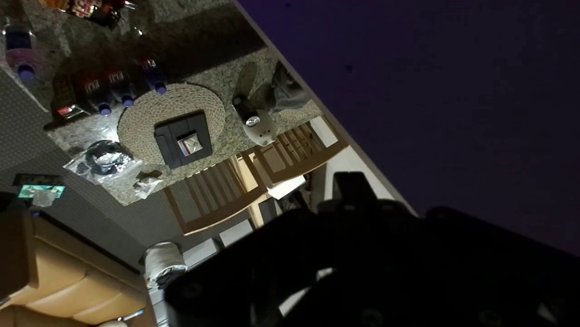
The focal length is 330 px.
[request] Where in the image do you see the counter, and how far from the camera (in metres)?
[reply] (235, 136), 1.372 m
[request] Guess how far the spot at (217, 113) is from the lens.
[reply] Somewhere near 1.230 m.
